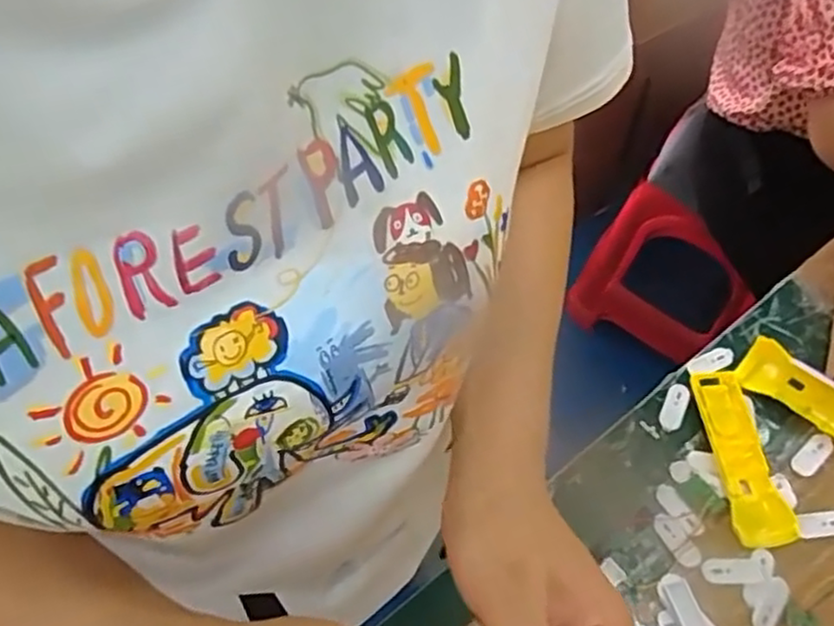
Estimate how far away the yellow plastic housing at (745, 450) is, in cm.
63.0
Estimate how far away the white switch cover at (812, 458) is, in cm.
63.2
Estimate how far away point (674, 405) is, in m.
0.662
